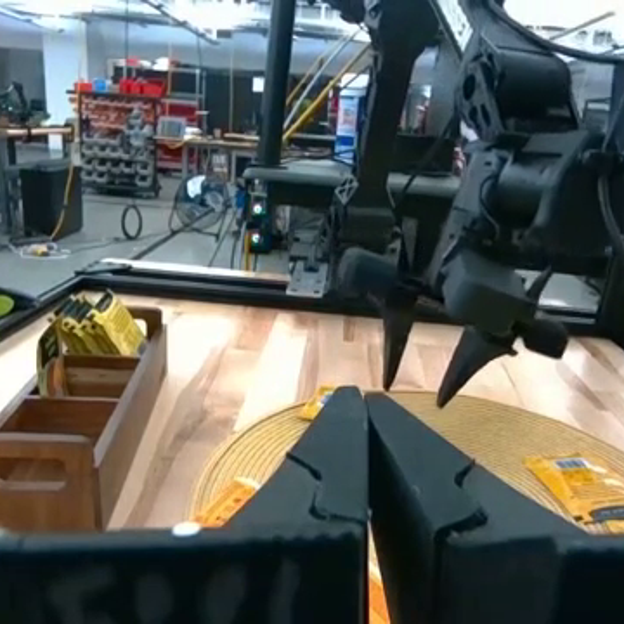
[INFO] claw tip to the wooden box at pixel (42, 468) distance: 27.9 cm
